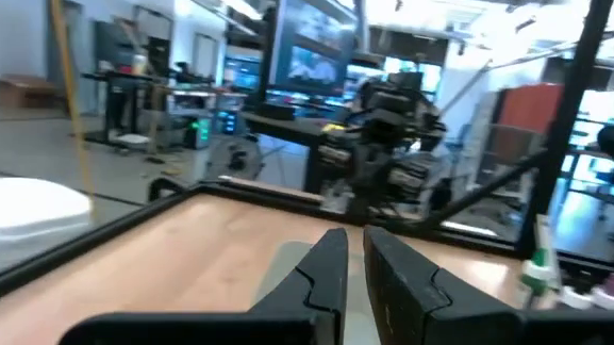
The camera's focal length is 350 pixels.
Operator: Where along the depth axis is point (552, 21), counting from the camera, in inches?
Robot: 160.1 in
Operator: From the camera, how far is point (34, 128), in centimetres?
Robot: 467.8 cm
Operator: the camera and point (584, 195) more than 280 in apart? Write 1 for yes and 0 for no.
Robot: 0
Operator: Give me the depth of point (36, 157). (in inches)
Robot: 141.7 in
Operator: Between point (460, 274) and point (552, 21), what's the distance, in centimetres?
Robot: 485.0 cm
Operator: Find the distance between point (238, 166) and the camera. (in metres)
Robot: 3.586 m
